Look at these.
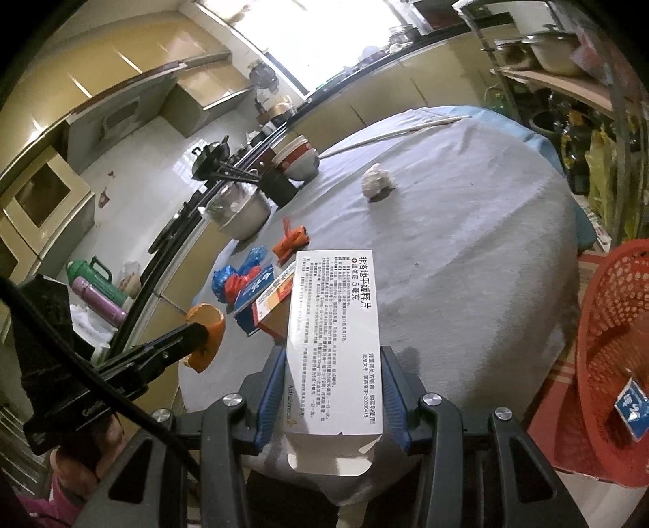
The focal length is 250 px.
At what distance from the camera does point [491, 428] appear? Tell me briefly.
The camera is separated from point [491, 428] by 0.061 m.

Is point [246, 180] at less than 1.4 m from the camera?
Yes.

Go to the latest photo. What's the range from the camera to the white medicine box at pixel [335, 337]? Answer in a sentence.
The distance from the camera to the white medicine box at pixel [335, 337] comes out to 0.118 m.

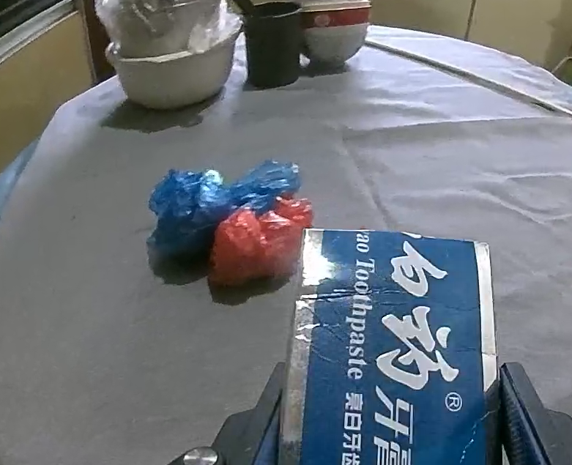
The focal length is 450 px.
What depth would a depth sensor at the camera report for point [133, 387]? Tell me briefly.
The distance between the lens and point [133, 387] is 0.283 m.

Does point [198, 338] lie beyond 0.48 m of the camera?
No.

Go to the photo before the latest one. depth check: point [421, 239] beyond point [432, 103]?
No.

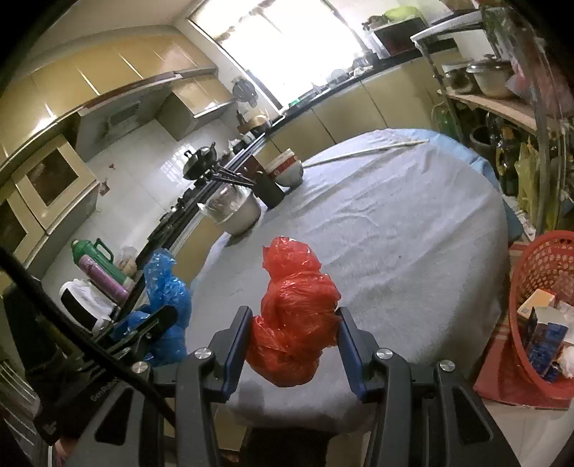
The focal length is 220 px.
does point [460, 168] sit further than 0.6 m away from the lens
No.

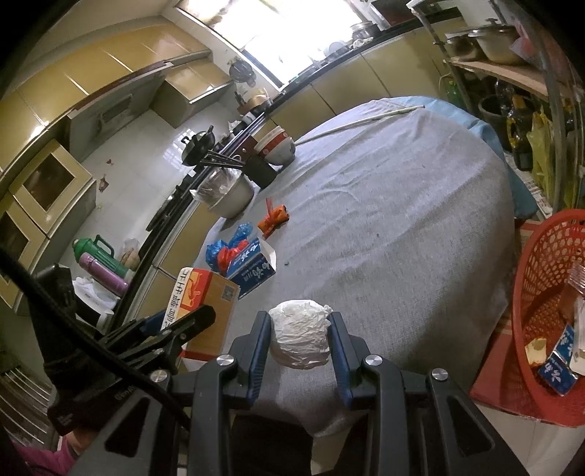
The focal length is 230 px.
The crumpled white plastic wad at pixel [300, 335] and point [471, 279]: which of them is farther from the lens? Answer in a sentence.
Of the crumpled white plastic wad at pixel [300, 335] and point [471, 279], the more remote from the camera is point [471, 279].

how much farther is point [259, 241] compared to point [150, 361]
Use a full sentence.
The distance from the camera to point [259, 241] minus the distance to point [150, 361] comes out to 0.274 m.

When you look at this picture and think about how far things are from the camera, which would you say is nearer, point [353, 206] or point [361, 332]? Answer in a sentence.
Of point [353, 206] and point [361, 332], nearest the camera position is point [361, 332].

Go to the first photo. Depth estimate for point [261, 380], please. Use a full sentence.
The distance from the camera to point [261, 380] comes out to 0.092 m.

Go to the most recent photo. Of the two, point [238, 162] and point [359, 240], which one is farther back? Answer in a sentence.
Comparing point [238, 162] with point [359, 240], the object at greater depth is point [238, 162].

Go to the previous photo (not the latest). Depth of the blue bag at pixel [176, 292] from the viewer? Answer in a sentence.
The range from the camera to the blue bag at pixel [176, 292] is 0.194 m.

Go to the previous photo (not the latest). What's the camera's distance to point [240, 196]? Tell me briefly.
Point [240, 196] lies at roughly 0.692 m from the camera.

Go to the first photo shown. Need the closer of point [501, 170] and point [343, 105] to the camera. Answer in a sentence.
Of point [501, 170] and point [343, 105], nearest the camera position is point [501, 170].

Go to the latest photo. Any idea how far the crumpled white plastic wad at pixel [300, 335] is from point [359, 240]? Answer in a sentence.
Point [359, 240] lies at a distance from the crumpled white plastic wad at pixel [300, 335] of about 0.194 m.

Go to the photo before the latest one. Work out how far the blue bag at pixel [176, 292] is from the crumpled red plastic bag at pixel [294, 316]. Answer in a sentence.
As the crow flies, the blue bag at pixel [176, 292] to the crumpled red plastic bag at pixel [294, 316] is 0.147 m.

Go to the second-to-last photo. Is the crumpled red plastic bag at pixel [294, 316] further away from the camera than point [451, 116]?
No.

